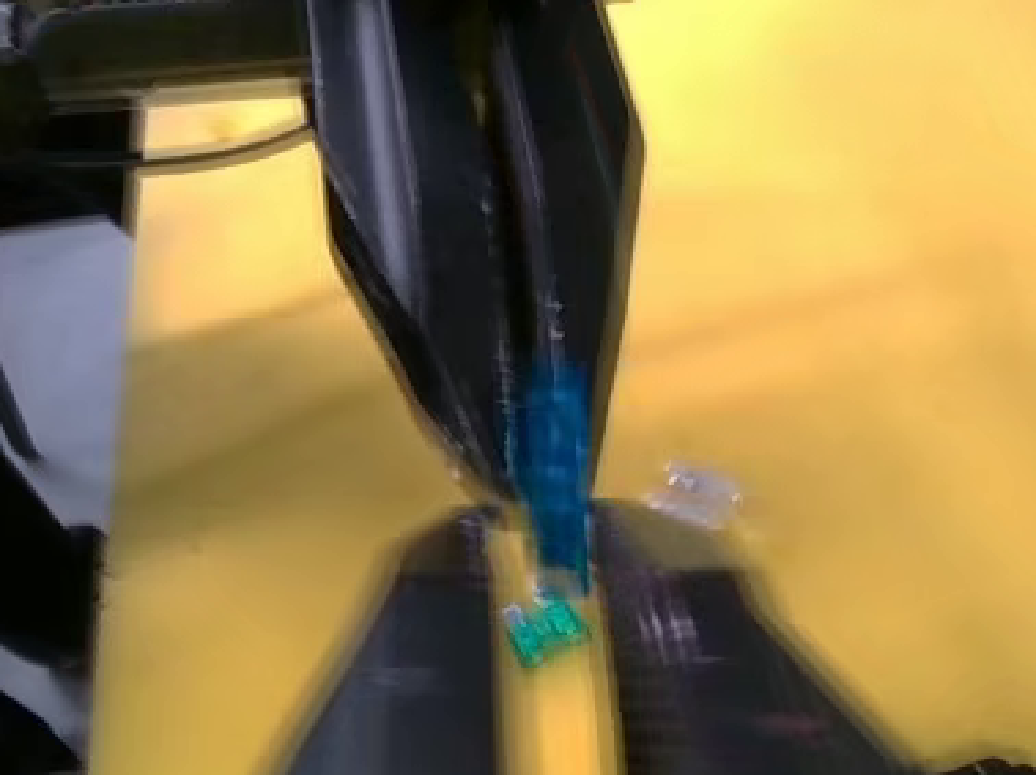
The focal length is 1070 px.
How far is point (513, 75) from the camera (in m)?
0.112
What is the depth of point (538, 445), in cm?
9.5
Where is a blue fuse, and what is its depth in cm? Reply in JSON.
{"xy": [557, 401], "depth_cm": 9.5}
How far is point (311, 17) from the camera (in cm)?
11.7
